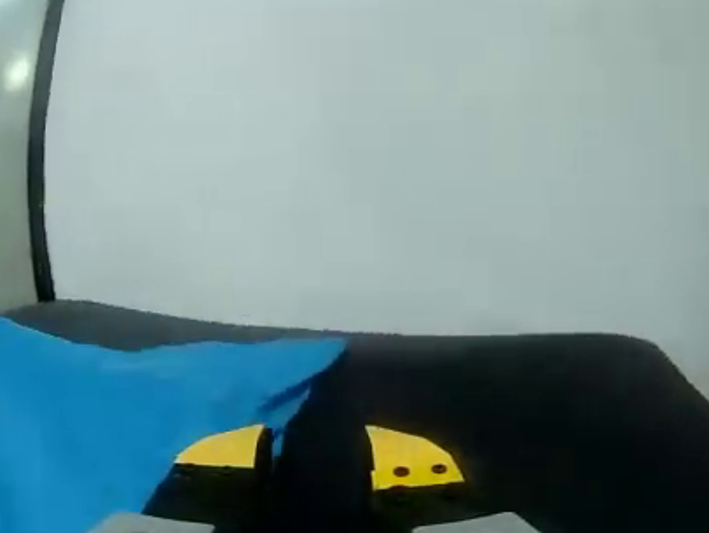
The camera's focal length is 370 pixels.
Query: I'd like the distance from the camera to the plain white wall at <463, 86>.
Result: 0.374 metres
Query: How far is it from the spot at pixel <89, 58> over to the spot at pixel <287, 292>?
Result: 0.770 metres
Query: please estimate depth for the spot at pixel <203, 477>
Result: 0.073 metres
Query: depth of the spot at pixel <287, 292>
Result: 0.501 metres
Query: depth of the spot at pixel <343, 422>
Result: 0.237 metres
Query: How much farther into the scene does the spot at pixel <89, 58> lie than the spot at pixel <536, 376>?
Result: 0.341 metres
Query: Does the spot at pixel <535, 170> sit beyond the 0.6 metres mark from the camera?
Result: no
